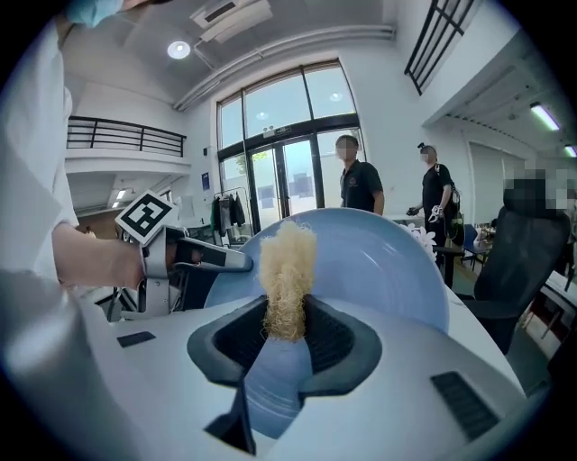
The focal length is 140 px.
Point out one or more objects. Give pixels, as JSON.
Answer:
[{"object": "sponge", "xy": [288, 266]}]

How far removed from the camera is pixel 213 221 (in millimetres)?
3009

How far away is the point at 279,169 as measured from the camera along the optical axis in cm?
284.4

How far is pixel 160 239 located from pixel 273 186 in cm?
302.5

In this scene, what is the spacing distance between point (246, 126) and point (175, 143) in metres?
2.405

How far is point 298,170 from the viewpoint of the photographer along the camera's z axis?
2.746 meters

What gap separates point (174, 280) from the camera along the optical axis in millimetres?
142

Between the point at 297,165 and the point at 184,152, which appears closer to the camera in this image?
the point at 297,165

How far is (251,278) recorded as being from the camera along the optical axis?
19.0 centimetres

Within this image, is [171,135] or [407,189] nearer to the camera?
[407,189]

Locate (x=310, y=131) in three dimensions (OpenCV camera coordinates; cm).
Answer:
(51.4, -201.0, 247.3)

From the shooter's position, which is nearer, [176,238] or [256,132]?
[176,238]

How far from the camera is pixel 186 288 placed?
0.153m

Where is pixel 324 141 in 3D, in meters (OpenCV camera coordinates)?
(0.793, -1.798, 2.502)

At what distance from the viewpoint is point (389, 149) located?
1.833 m

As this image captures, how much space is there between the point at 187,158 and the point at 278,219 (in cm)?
344.6

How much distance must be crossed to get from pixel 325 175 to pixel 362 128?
45.35 inches

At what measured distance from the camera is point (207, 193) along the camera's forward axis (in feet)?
10.863
